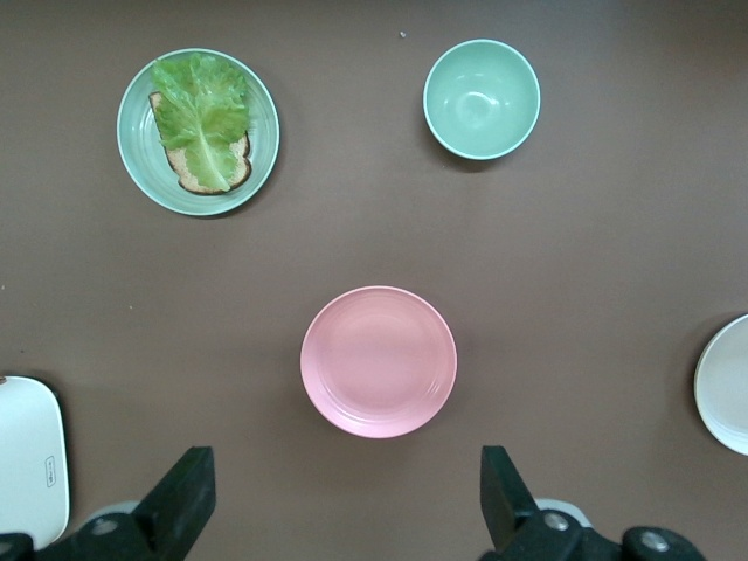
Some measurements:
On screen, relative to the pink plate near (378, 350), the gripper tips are lower.
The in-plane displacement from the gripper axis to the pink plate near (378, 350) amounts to 1.0 centimetres right and 6.0 centimetres down.
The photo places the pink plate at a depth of 59.6 centimetres.
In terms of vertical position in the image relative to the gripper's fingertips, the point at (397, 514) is further down.
